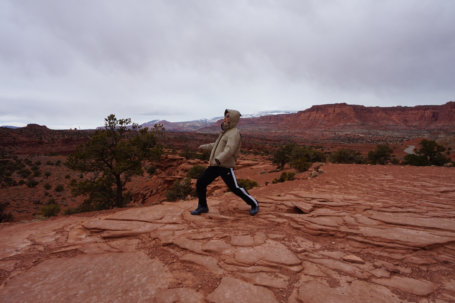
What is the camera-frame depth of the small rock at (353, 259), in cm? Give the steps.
Edges: (342, 258), (364, 261)
Actual size across the view ≈ 28.5 cm
Size in pixels = √((364 - 342)² + (261 - 258)²) = 22 px
Focal length ≈ 210 px
Distance from the camera = focal length × actual size / size in pixels = 210 × 28.5 / 22 = 272.0 cm
